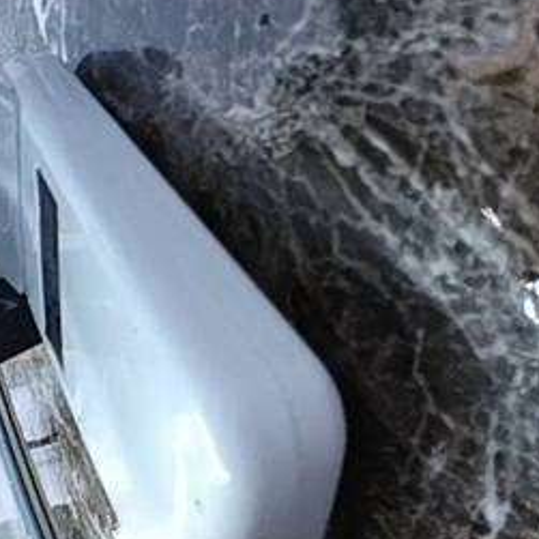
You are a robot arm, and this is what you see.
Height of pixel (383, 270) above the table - 0.0 cm
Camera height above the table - 5.0 cm
